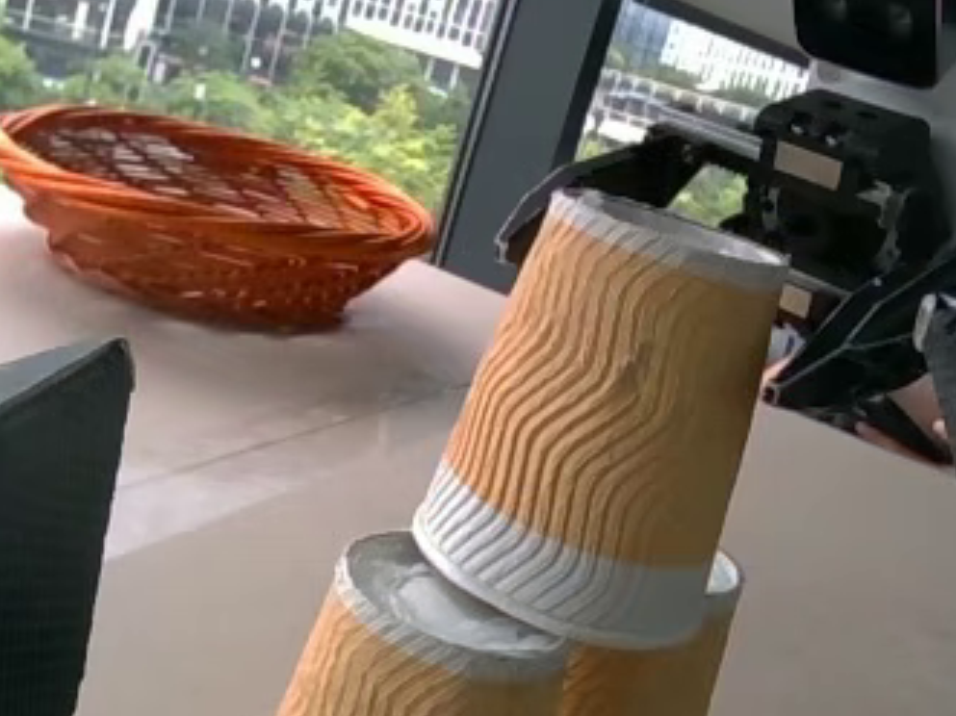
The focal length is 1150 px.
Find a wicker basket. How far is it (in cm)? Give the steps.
Position in the image: (197, 220)
Edge pixels: (1, 171), (390, 268)
Apparent span = sqrt((390 - 1)^2 + (268 - 171)^2) = 401 px
Actual span: about 20.9 cm
Depth = focal length * actual span / apparent span = 1150 * 20.9 / 401 = 59.9 cm
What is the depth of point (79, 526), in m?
0.09
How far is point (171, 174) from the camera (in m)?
0.76
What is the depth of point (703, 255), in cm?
23.2
